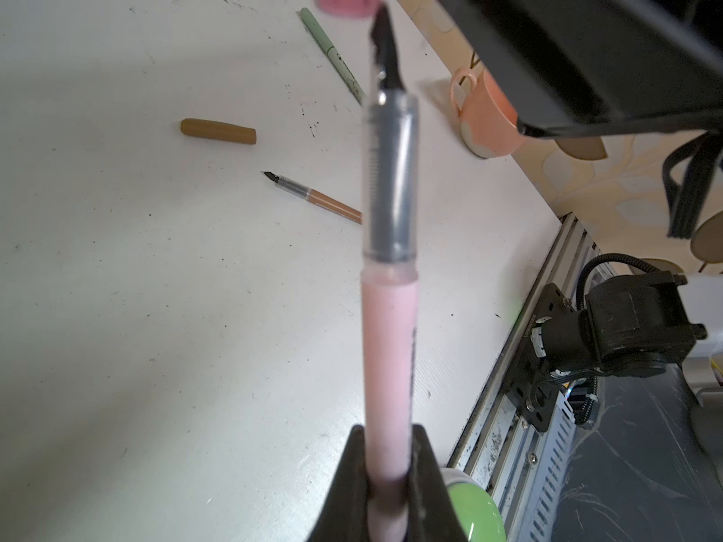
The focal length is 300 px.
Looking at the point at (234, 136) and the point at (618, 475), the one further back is the point at (618, 475).
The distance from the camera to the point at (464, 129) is 17.5 inches.
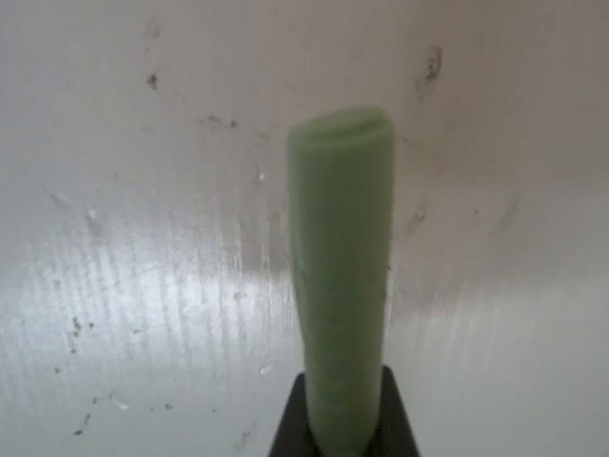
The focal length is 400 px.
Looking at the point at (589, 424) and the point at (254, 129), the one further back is the point at (589, 424).
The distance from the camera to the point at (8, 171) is 3.7 inches.
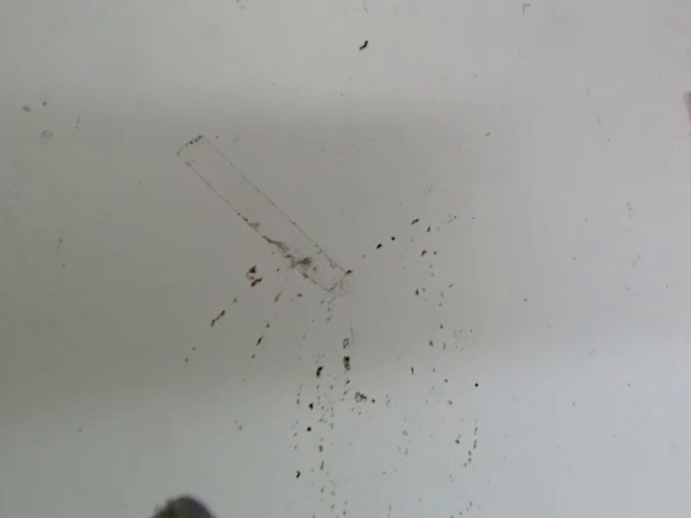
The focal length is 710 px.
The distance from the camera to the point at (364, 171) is 12.7 inches.
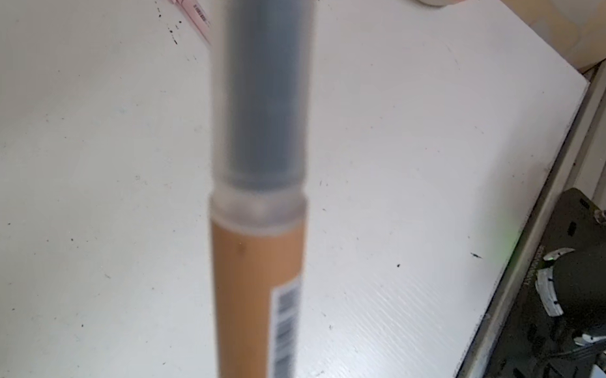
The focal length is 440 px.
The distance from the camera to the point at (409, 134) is 15.5 inches.
